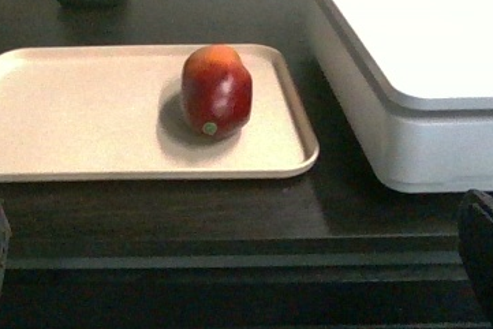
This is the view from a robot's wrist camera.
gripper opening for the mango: 5.6 centimeters
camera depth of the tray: 48.8 centimeters
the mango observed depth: 42.6 centimeters
